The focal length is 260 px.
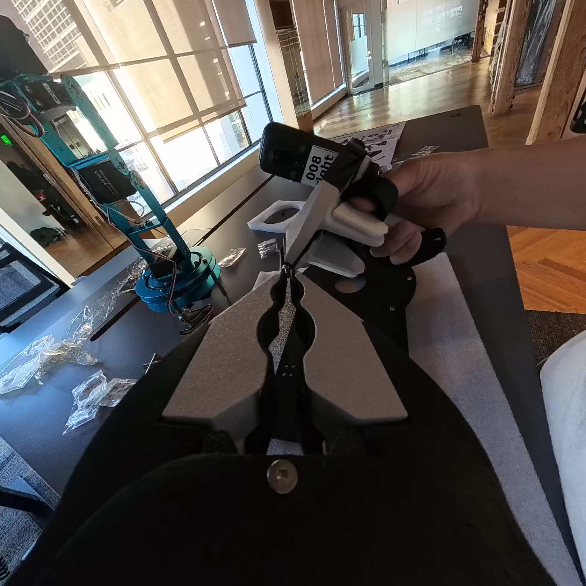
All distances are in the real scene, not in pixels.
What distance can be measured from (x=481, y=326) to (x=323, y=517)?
286 millimetres

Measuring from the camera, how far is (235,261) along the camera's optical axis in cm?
50.3

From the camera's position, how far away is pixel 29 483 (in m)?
1.42

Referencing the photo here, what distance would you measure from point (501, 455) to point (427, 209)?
19.6cm

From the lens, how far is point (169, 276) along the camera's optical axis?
36.5cm

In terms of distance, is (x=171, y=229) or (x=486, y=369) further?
(x=171, y=229)

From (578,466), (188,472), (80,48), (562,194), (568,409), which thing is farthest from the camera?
(80,48)

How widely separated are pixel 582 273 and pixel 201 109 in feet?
17.36

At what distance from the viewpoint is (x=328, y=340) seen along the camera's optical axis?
0.287ft

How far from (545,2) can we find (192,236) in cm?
661.6

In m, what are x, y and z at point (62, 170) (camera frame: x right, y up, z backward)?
(-2.661, 1.409, -2.955)

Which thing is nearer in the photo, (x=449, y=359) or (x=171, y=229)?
(x=449, y=359)

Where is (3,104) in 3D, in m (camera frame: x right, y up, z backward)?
(-0.236, 0.153, -0.208)

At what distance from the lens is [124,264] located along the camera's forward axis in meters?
1.77

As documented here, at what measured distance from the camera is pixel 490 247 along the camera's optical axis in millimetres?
342

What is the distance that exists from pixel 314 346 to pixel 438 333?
9.08 inches

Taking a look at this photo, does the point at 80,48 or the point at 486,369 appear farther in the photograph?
the point at 80,48

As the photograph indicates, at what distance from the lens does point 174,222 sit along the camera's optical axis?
379.1 centimetres

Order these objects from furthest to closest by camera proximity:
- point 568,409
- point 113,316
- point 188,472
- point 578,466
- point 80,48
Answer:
point 80,48 → point 113,316 → point 568,409 → point 578,466 → point 188,472

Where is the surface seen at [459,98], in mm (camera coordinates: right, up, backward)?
(2911, 3402, -4590)

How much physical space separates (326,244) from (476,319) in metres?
0.19

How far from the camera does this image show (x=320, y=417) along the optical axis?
0.230 ft

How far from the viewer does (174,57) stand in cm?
389.7
